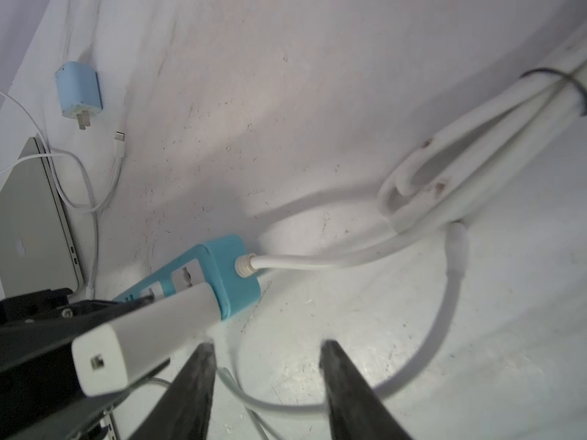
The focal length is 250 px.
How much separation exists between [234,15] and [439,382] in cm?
26.2

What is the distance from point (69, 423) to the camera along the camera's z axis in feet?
0.370

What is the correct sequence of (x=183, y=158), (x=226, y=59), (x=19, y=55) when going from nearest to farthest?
1. (x=226, y=59)
2. (x=183, y=158)
3. (x=19, y=55)

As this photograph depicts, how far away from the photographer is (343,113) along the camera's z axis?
0.156 meters

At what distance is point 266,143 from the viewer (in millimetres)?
178

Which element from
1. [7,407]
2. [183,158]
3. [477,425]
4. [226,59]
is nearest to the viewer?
[7,407]

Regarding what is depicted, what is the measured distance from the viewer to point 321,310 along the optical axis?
6.94 inches

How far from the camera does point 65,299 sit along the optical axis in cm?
16.3

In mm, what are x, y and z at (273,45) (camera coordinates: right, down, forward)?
(-15, -113, 169)

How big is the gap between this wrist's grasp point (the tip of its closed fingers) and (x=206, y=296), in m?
0.063

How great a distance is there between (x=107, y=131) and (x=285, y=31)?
224 mm

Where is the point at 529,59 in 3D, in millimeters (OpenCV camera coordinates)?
(104, -67, 122)

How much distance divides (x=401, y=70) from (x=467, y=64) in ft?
0.095

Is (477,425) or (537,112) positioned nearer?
(537,112)

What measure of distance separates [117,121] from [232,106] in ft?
0.504

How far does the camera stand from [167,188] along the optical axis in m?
0.224

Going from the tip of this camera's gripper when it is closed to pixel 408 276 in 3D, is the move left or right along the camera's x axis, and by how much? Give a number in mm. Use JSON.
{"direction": "right", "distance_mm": 76}

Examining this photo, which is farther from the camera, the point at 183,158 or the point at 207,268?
the point at 183,158

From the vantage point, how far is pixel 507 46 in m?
0.124

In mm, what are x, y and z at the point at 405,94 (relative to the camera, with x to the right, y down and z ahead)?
(60, -65, 142)

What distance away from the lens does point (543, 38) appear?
11.9cm

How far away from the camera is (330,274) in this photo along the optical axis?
0.171 m

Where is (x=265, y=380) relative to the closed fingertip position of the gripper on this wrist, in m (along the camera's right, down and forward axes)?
(-0.014, 0.073, 0.107)

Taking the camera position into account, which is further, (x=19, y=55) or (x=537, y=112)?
(x=19, y=55)

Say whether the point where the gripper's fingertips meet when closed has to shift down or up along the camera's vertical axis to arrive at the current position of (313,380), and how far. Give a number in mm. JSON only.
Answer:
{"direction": "down", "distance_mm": 60}

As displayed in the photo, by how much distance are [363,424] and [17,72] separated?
0.582 metres

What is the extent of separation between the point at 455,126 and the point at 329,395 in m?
0.125
